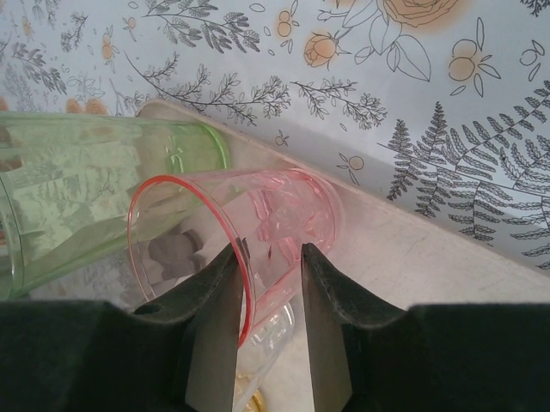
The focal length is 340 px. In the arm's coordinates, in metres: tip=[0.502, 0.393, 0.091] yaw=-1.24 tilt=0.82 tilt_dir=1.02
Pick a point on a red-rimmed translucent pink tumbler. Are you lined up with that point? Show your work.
Red-rimmed translucent pink tumbler: pixel (271, 212)
Going straight down, the gripper lands at: (316, 223)
Error right in the image ≈ 0.002 m
Error up in the image ≈ 0.017 m
Image right, in the arm's axes = (cos(yaw), sin(yaw)) = (cos(-1.24), sin(-1.24)) = (0.325, -0.946)
Image up, in the arm's axes = (-sin(yaw), cos(yaw)) = (0.946, 0.325)
Move = error right × image right + error up × image up = 0.002 × (0.325, -0.946) + 0.017 × (0.946, 0.325) = (0.017, 0.004) m
New position = tip + move = (0.502, 0.393) + (0.017, 0.004) = (0.519, 0.397) m
Distance to move = √(0.017² + 0.004²) = 0.017 m
Lined up (within 0.02 m)? 0.017 < 0.02, so yes
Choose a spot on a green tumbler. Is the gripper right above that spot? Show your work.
Green tumbler: pixel (73, 169)
Going straight down, the gripper lands at: (316, 223)
Error right in the image ≈ -0.069 m
Error up in the image ≈ 0.034 m
Image right, in the arm's axes = (cos(yaw), sin(yaw)) = (cos(-1.24), sin(-1.24)) = (0.325, -0.946)
Image up, in the arm's axes = (-sin(yaw), cos(yaw)) = (0.946, 0.325)
Move = error right × image right + error up × image up = -0.069 × (0.325, -0.946) + 0.034 × (0.946, 0.325) = (0.010, 0.076) m
New position = tip + move = (0.502, 0.393) + (0.010, 0.076) = (0.512, 0.469) m
Distance to move = √(0.010² + 0.076²) = 0.077 m
Lined up (within 0.02 m)? 0.077 ≥ 0.02, so no
